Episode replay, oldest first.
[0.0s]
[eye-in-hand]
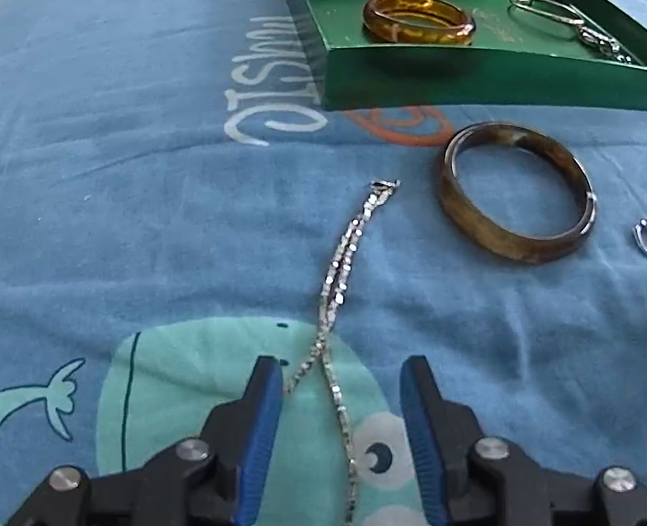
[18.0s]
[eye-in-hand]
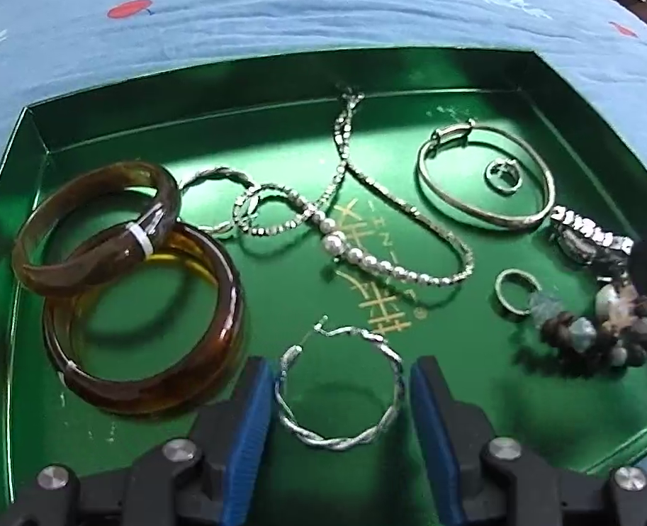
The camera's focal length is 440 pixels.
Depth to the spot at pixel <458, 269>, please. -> 169 mm
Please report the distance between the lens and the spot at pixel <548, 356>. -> 148 mm
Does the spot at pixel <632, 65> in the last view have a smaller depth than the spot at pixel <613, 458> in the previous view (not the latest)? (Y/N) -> N
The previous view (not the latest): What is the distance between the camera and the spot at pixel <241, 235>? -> 163 mm
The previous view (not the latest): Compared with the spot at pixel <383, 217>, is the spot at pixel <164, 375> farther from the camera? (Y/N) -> N
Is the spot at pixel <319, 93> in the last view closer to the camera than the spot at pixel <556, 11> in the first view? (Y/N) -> Y
